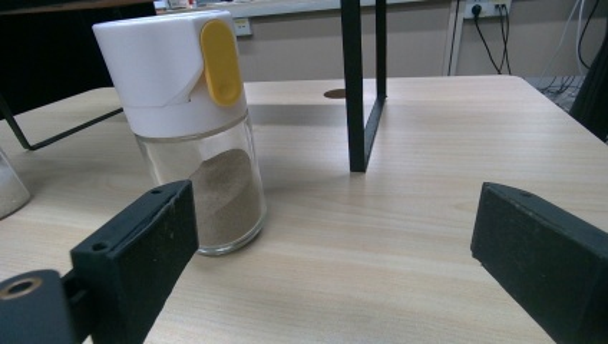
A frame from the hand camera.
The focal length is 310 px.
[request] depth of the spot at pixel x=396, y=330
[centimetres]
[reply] ~15.8 cm
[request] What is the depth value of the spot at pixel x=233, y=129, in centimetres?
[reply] ~18.9 cm
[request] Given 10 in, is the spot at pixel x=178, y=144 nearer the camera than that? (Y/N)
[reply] Y
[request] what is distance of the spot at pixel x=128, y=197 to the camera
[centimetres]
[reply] ~29.8 cm
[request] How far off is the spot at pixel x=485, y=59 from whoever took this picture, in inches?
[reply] ~52.9 in
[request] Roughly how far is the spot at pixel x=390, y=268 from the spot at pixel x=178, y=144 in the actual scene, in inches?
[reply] ~5.8 in
